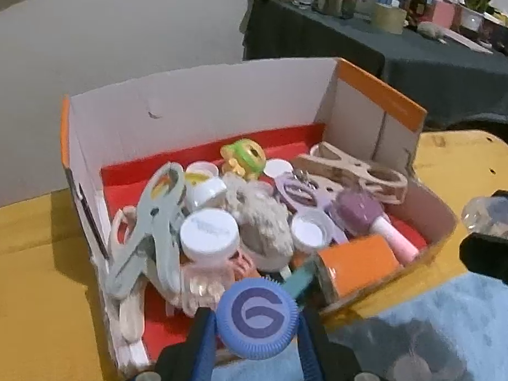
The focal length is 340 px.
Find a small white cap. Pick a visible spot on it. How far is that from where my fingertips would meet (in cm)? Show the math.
Where the fingertips would meet: pixel (255, 319), depth ≈ 13.1 cm
Small white cap: pixel (210, 235), depth ≈ 21.7 cm
Forward = object depth - fingertip depth = 21.7 - 13.1 = 8.6 cm
Right of the fingertips ≈ -2.9 cm
Down from the fingertips ≈ -3.2 cm
Distance = √(forward² + right² + down²) = √(8.6² + (-2.9)² + (-3.2)²) = 9.6 cm
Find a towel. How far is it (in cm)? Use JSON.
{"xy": [486, 337], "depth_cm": 22.9}
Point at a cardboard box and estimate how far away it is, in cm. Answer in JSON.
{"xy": [131, 126], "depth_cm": 28.3}
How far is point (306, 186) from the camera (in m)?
0.291
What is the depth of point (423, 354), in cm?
22.1
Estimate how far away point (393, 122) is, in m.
0.289
